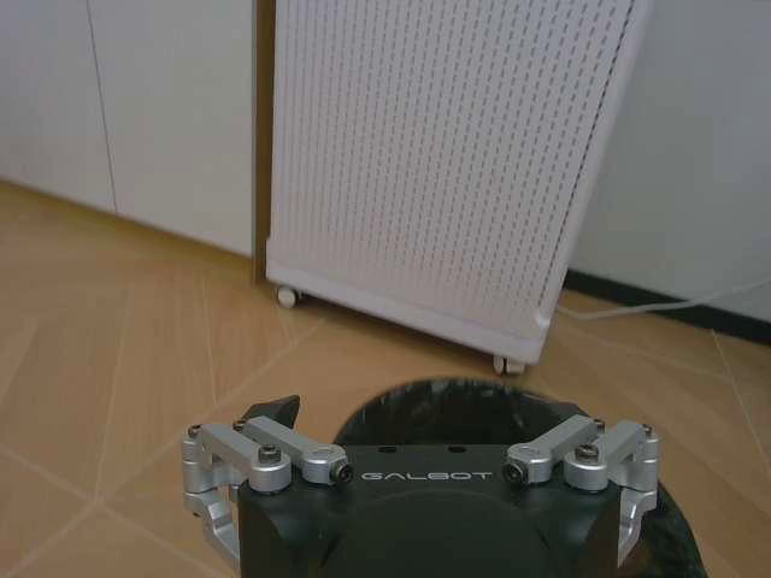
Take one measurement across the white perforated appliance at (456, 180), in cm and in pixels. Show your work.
Physical span ~ 54.9 cm
Edges: (273, 174), (592, 186)
Span in the image = sqrt((592 - 273)**2 + (186 - 174)**2) = 319 px
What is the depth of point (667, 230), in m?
1.13
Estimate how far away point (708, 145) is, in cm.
103.4
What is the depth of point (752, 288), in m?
1.11
